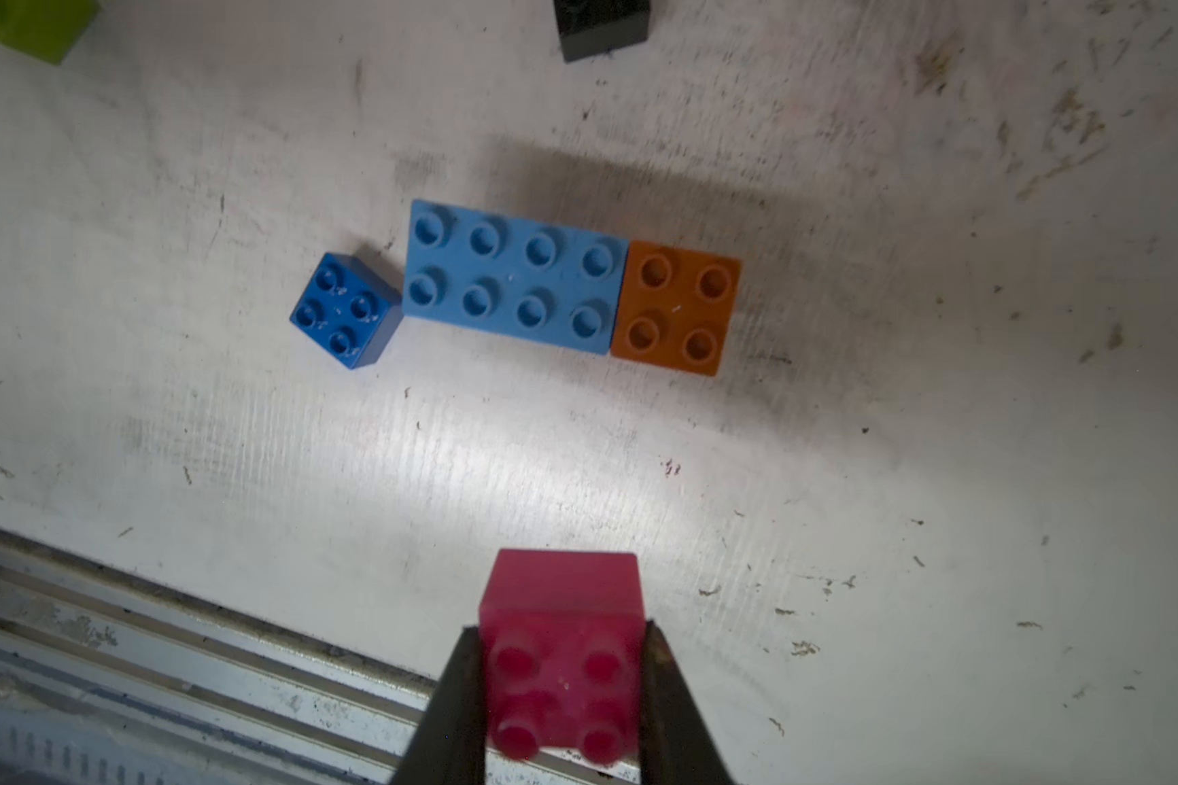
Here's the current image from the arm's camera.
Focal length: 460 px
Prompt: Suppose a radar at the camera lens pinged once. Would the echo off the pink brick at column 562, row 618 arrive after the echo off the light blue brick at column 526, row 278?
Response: No

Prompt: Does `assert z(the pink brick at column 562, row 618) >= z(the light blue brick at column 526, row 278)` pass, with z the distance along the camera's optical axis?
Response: No

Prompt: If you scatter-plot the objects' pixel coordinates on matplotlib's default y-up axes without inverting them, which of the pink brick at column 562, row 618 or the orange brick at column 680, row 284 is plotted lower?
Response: The orange brick

